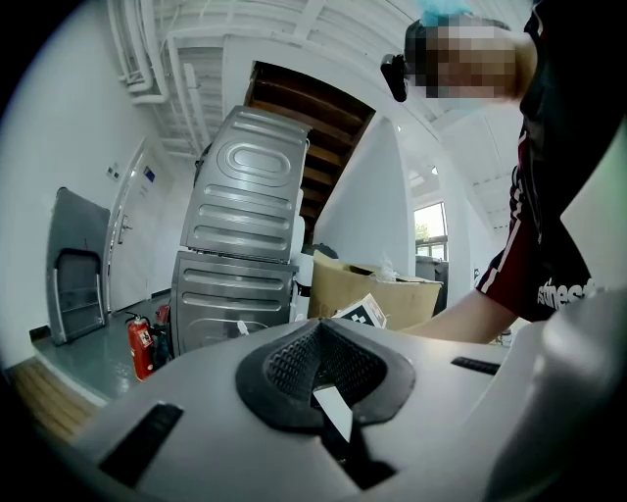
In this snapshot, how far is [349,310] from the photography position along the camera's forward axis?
9.02 inches

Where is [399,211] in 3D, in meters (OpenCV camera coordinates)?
(0.662, -0.289, 1.060)

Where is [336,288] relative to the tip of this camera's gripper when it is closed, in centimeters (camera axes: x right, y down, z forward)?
(8.8, 13.3, 54.5)

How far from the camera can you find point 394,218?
1.097 metres

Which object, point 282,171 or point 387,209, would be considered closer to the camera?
point 282,171

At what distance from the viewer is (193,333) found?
1.487ft

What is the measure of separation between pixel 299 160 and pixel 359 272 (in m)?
0.800

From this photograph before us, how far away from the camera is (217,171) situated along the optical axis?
541mm

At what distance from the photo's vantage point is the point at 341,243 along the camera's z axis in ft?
5.893

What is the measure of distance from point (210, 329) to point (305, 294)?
3.015 ft

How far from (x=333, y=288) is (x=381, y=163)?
1.318 meters

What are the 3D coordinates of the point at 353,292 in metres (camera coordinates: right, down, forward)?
(0.149, 0.178, 0.561)

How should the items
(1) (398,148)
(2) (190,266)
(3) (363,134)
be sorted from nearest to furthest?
(2) (190,266), (1) (398,148), (3) (363,134)

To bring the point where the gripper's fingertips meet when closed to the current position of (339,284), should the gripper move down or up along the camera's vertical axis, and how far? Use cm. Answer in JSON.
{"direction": "down", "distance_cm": 11.1}

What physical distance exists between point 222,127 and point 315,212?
1703 mm

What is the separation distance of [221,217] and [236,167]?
24.5 cm

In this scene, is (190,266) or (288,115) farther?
(288,115)

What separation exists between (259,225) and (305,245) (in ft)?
2.901

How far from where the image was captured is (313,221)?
90.08 inches

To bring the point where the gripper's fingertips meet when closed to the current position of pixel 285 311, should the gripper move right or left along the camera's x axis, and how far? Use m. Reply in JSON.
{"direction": "left", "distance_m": 0.141}

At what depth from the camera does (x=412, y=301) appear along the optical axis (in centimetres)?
56.5

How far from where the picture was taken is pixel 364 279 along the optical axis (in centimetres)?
53.0

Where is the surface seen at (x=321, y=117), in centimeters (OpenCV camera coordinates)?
(6.7, -137.1, 125.0)

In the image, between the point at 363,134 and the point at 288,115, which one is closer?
the point at 288,115

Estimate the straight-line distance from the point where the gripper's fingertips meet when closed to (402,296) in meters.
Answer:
0.571

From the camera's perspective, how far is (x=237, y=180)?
0.580 metres

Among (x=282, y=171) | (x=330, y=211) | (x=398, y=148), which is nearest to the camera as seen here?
(x=282, y=171)
